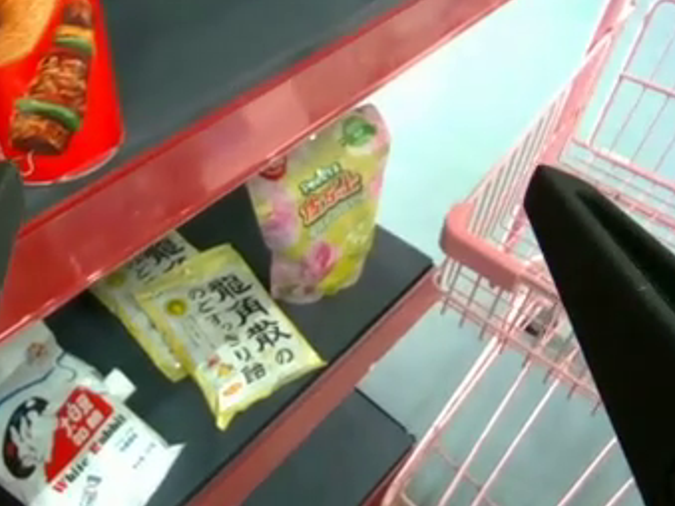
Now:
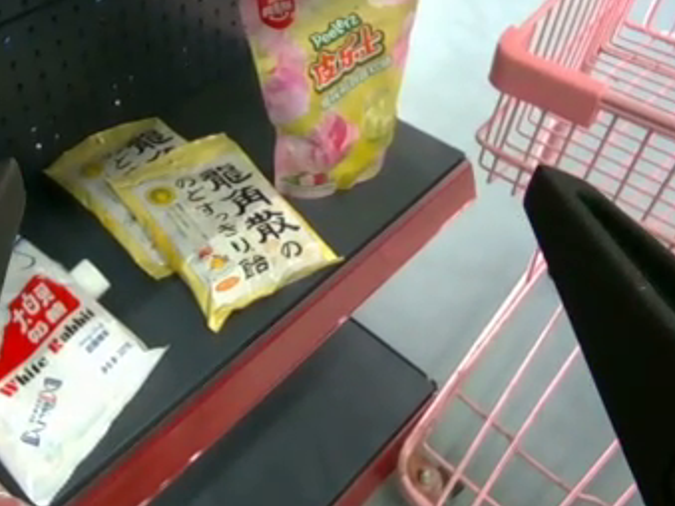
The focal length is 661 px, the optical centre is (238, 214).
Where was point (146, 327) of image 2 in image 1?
[166, 424]
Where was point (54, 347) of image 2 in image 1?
[94, 449]
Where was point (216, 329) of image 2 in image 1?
[223, 428]
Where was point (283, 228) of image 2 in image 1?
[278, 336]
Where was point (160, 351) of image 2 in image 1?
[178, 448]
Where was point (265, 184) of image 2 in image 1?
[263, 294]
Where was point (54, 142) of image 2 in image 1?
hidden
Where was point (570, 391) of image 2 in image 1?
[535, 441]
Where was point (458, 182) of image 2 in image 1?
[425, 288]
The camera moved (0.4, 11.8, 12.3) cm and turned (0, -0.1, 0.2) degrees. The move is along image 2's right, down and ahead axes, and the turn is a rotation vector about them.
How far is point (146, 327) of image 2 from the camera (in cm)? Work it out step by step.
Match in image 1: (166, 424)
Lens distortion: small
With the camera's turn undone = (166, 424) rotated by (0, 0.1, -0.2) degrees = (168, 424)
Parallax in y = 424 - 327 = 97 px
Pixels from centre = 424 - 214 = 210 px
Depth = (focal length * move down - pixels from centre * move ahead) / parallax = (661 * 11.8 - 210 * 12.3) / 97 = (7799.8 - 2583) / 97 = 5216.8 / 97 = 53.8 cm
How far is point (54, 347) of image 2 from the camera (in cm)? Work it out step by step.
Match in image 1: (94, 449)
Lens distortion: small
With the camera's turn undone = (94, 449) rotated by (0, 0.1, -0.2) degrees = (96, 449)
Parallax in y = 449 - 347 = 102 px
Pixels from centre = 449 - 214 = 235 px
Depth = (focal length * move down - pixels from centre * move ahead) / parallax = (661 * 11.8 - 235 * 12.3) / 102 = (7799.8 - 2890.5) / 102 = 4909.3 / 102 = 48.1 cm
